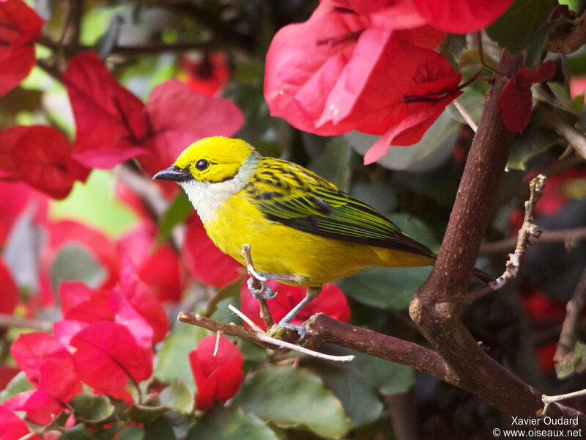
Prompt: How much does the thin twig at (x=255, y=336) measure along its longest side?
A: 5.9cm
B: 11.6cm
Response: A

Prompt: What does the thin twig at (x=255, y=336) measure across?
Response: 0.4cm

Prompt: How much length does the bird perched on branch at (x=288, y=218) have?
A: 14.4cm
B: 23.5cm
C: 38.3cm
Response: A

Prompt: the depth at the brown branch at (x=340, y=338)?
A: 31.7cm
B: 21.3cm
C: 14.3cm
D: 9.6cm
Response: A

